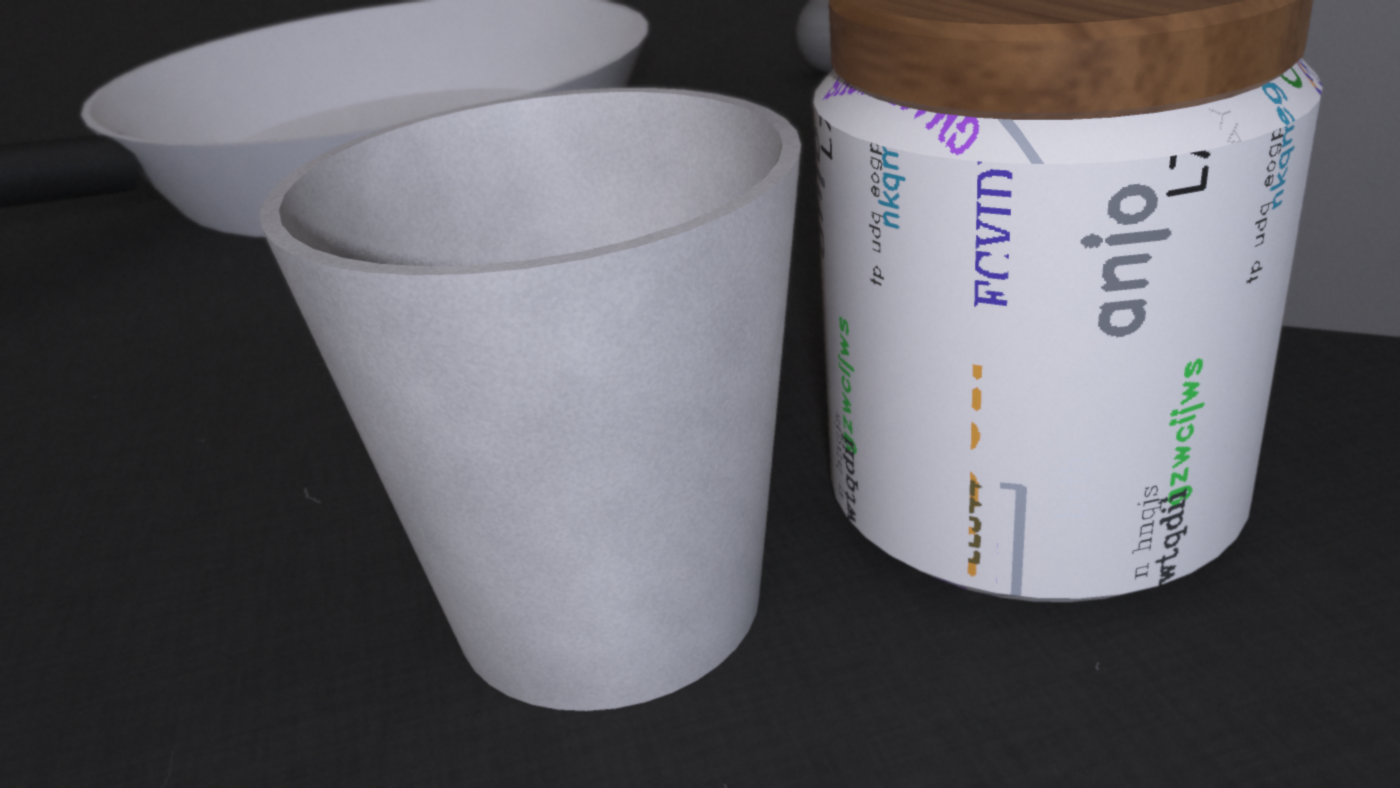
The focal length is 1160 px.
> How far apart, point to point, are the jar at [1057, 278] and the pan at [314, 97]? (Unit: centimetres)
approx. 49.7 cm
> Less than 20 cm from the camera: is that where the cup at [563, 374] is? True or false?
true
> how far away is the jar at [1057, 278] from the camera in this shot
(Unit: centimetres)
approx. 18.9 cm
